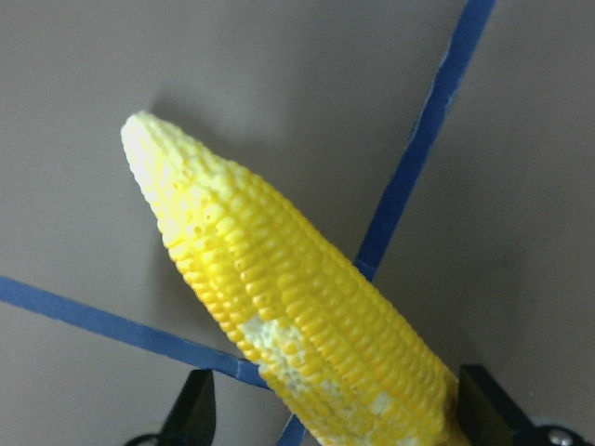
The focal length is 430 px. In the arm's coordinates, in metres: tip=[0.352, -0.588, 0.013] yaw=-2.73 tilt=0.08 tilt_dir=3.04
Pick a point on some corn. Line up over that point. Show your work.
Corn: at (350, 367)
Spot straight below the gripper: (333, 379)
Offset right in the image ~ 0.001 m
Offset up in the image ~ 0.019 m
Image right, in the arm's axes = (cos(yaw), sin(yaw)) = (cos(-2.73), sin(-2.73)) = (-0.916, -0.400)
Image up, in the arm's axes = (-sin(yaw), cos(yaw)) = (0.400, -0.916)
Move = offset right * image right + offset up * image up = 0.001 * (-0.916, -0.400) + 0.019 * (0.400, -0.916) = (0.007, -0.018) m
New position = tip + move = (0.352, -0.588) + (0.007, -0.018) = (0.359, -0.606) m
Length of the move = sqrt(0.007**2 + (-0.018)**2) = 0.019 m
Lined up already (within 0.02 m)? 0.019 < 0.02, so yes
